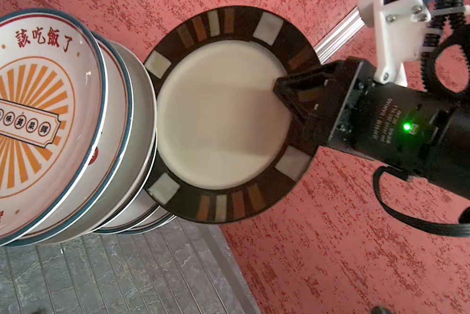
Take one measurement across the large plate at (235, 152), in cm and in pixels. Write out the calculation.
Physical size ~ 21.6 cm
Edge pixels: (231, 6), (234, 221)
Apparent size = sqrt((234 - 231)**2 + (221 - 6)**2) = 215 px
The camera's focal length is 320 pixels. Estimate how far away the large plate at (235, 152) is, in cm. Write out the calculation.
Distance from the camera = focal length * physical size / apparent size = 320 * 21.6 / 215 = 32.1 cm
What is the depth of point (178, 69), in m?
0.376
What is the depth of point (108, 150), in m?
0.261
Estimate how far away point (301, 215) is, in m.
0.762
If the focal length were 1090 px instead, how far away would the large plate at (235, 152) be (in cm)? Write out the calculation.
Distance from the camera = focal length * physical size / apparent size = 1090 * 21.6 / 215 = 109.5 cm
